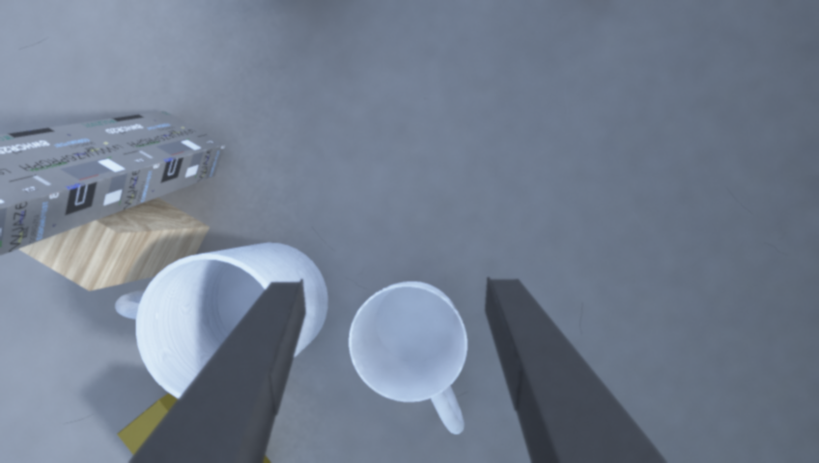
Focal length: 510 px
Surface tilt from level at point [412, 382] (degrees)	84°
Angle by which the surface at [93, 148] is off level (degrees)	71°
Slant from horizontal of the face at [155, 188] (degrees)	90°
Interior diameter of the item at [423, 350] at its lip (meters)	0.075m
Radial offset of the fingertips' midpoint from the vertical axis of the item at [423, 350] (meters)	0.067m
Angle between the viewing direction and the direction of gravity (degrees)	6°
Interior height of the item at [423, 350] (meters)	0.062m
